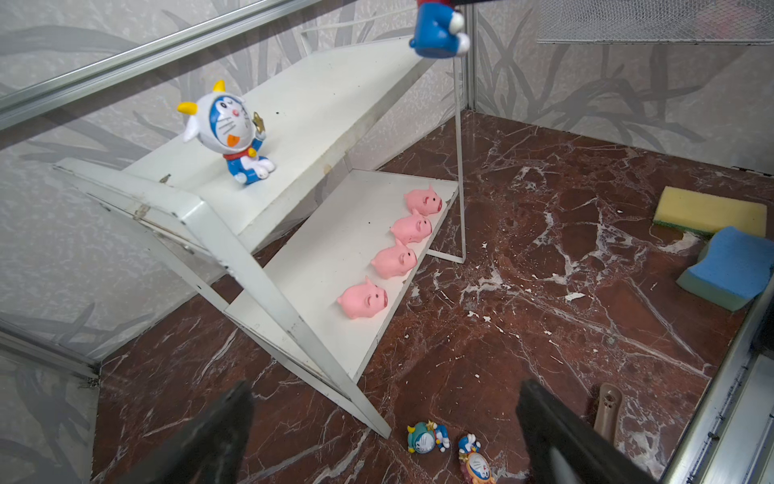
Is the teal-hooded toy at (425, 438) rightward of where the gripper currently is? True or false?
True.
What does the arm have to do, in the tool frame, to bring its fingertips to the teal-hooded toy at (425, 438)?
Right: 5.0 cm, down: 25.0 cm and forward: 12.7 cm.
